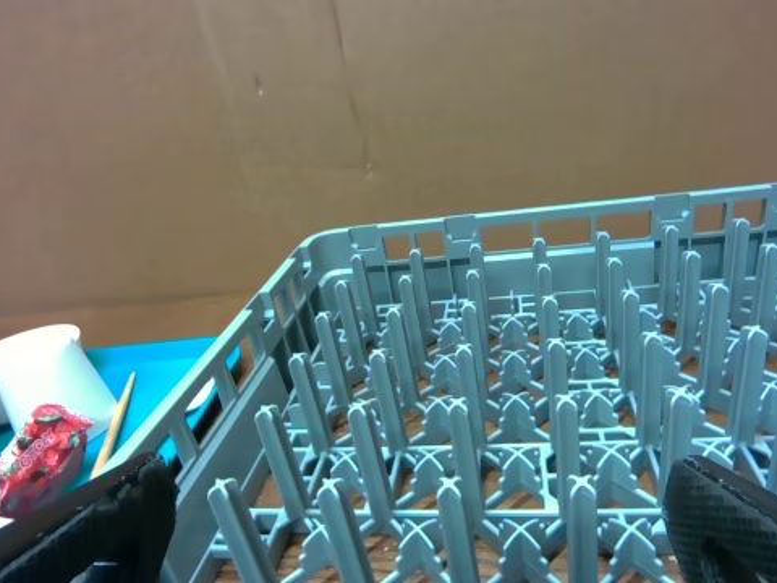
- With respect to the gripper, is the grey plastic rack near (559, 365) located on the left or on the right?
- right
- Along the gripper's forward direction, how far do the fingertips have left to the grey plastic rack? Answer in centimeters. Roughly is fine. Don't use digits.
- nineteen centimetres
